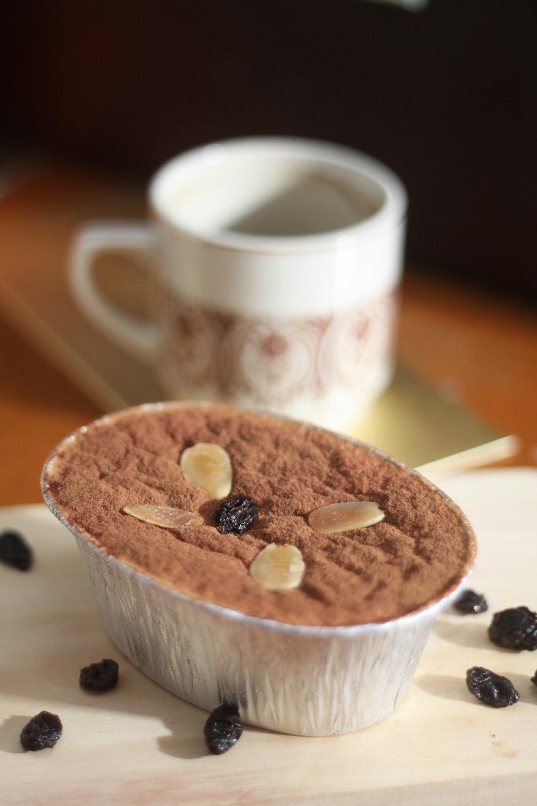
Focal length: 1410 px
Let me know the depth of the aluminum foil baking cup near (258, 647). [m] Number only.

0.329

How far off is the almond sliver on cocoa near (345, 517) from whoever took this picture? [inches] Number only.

14.1

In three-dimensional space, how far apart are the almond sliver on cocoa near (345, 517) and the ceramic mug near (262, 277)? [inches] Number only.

4.2

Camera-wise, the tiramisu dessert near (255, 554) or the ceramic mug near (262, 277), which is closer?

tiramisu dessert

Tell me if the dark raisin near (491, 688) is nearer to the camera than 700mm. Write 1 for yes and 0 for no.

1

